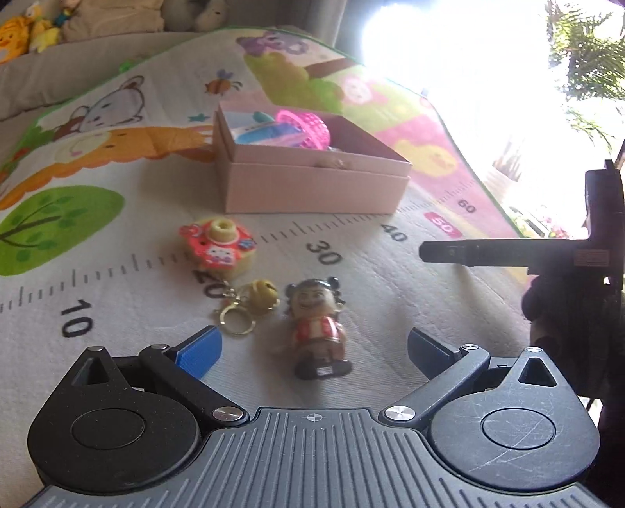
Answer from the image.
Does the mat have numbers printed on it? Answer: Yes, there are numbers printed along a ruler-like scale.
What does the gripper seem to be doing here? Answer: It seems to be getting ready to pick up the small figure and trinket, perhaps to put them away.
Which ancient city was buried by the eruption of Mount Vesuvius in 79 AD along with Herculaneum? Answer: Pompeii was buried along with Herculaneum.
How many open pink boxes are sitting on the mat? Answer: Just one
Work out how far the pink box located at x=309, y=188 is from the camera's viewpoint. Roughly is fine. Tell me briefly. Answer: Estimated at 11 inches.
Length of the straight line joining the spot located at x=309, y=127 and the pink box located at x=309, y=188? Roughly is fine. Answer in a sentence. Answer: I'd say 3 inches.
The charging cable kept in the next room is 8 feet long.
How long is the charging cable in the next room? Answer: 8 feet
